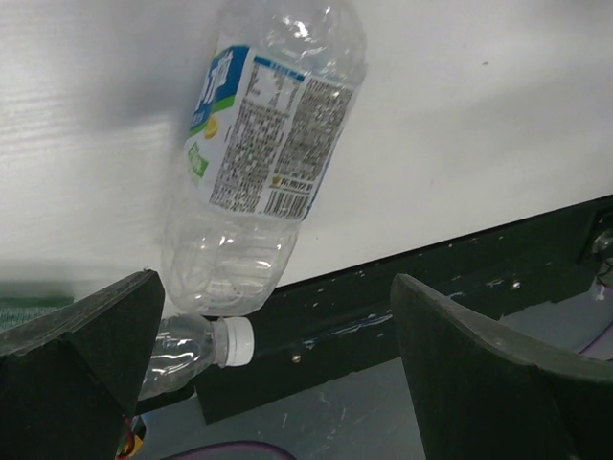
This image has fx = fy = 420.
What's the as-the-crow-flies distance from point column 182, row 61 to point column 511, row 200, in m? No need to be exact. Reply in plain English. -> Looks like 0.29 meters.
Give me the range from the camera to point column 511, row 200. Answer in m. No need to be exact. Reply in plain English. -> Roughly 0.36 meters.
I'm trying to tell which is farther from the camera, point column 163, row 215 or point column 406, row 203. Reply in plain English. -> Looks like point column 406, row 203.
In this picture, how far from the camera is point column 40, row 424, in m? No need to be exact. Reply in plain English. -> 0.08 meters.
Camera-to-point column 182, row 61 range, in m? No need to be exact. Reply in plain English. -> Its depth is about 0.20 meters.
